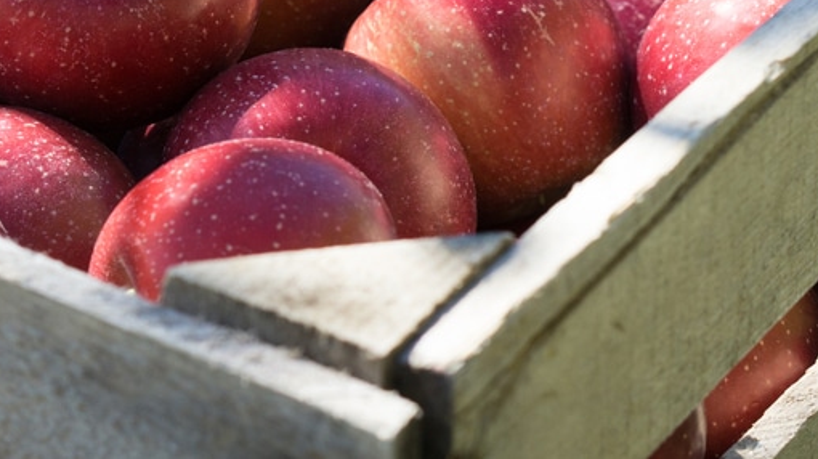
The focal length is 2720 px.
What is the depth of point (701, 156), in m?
0.579
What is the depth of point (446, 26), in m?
0.716
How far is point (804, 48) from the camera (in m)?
0.612
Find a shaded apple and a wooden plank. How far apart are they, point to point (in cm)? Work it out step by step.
Shaded apple: at (236, 209), depth ≈ 59.9 cm
Wooden plank: at (336, 297), depth ≈ 53.1 cm
Offset in the image plane ≈ 1.8 cm
Depth offset = 59.9 - 53.1 = 6.8 cm
Distance = √(offset in the image plane² + depth offset²) = √(1.8² + 6.8²) = 7.0 cm
